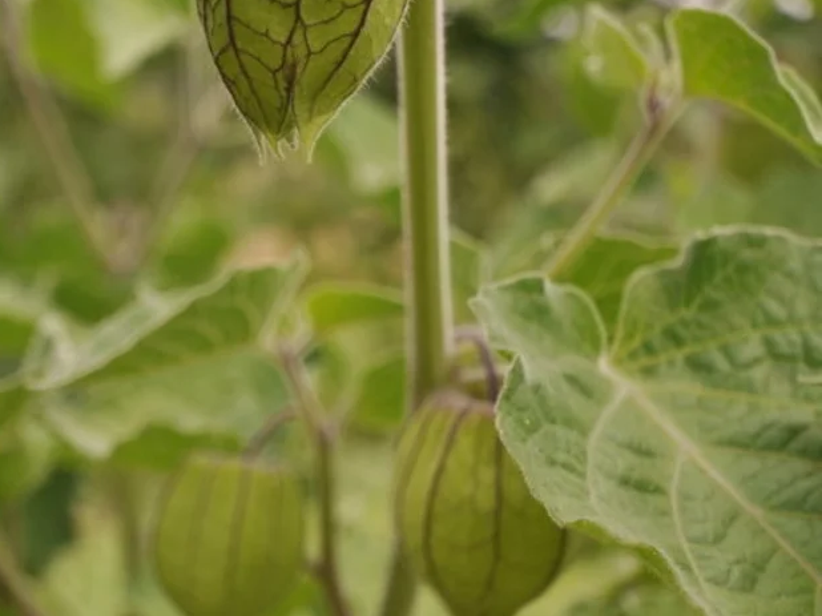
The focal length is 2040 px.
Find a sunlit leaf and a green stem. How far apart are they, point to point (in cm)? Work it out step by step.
Sunlit leaf: pixel (176, 363), depth: about 35.6 cm
Green stem: pixel (615, 185), depth: about 32.6 cm
Difference in the image plane: about 7.7 cm
Depth difference = 35.6 - 32.6 = 3.0 cm
Distance = sqrt(difference in the image plane^2 + depth difference^2) = sqrt(7.7^2 + 3.0^2) = 8.3 cm
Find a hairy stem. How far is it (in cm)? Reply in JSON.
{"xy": [31, 612], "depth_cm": 42.2}
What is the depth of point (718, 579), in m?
0.26
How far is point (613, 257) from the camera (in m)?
0.33
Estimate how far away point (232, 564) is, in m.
0.34
